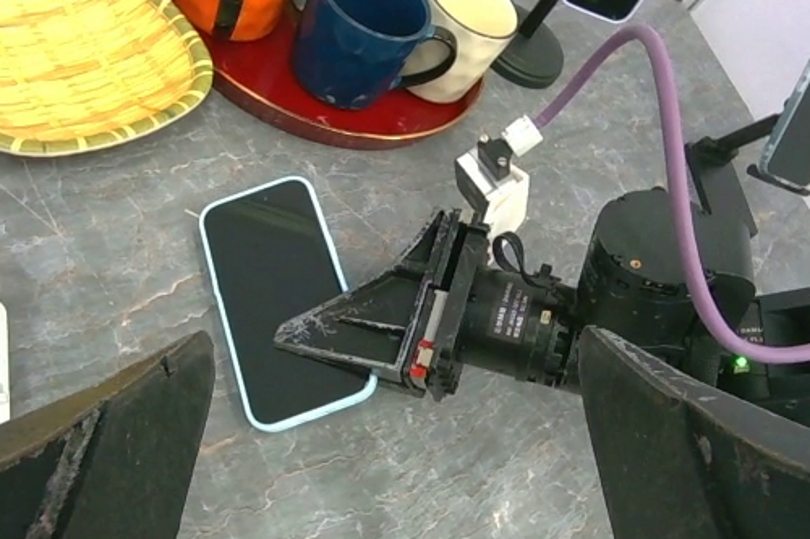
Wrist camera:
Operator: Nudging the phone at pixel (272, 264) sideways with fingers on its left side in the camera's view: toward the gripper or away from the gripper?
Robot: toward the gripper
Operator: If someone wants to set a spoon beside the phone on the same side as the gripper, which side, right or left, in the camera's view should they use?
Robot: right
